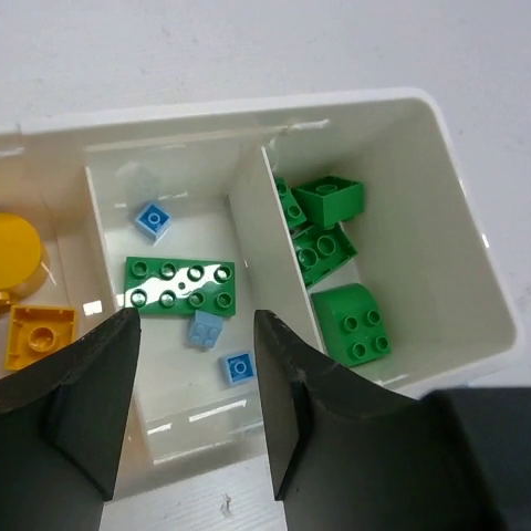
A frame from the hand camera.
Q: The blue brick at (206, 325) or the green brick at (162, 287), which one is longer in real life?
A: green brick
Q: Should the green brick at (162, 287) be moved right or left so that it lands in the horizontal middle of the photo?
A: right
